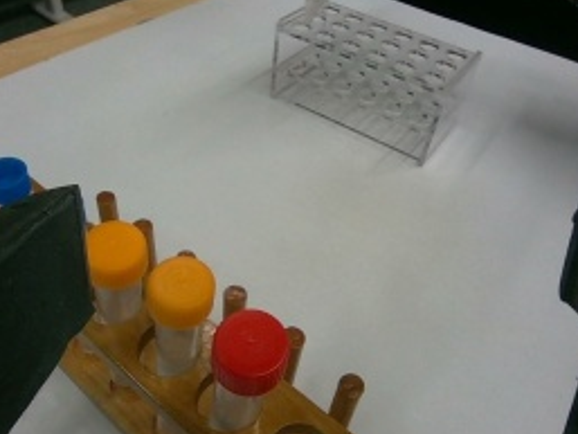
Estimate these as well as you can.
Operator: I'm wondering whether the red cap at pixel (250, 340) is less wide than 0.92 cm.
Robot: Nope.
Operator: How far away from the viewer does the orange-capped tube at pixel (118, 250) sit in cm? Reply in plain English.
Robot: The orange-capped tube at pixel (118, 250) is at a depth of 15.8 cm.
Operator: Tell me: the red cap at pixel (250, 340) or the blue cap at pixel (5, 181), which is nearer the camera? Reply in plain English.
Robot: In the comparison between the red cap at pixel (250, 340) and the blue cap at pixel (5, 181), the closer to the camera is the red cap.
